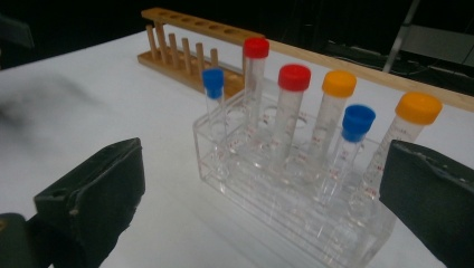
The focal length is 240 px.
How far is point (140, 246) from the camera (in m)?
0.20
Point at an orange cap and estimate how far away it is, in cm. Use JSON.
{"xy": [418, 108], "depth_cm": 13.8}
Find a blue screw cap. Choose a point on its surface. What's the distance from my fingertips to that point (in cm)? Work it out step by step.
Where the fingertips would meet: at (255, 147), depth ~ 11.2 cm
Blue screw cap: at (212, 75), depth ~ 17.5 cm
Forward = object depth - fingertip depth = 17.5 - 11.2 = 6.3 cm
Right of the fingertips ~ -2.6 cm
Down from the fingertips ~ -4.8 cm
Total distance = sqrt(forward**2 + right**2 + down**2) = sqrt(6.3**2 + (-2.6)**2 + (-4.8)**2) = 8.3 cm
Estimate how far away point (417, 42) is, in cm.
142.3
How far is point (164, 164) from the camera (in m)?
0.27
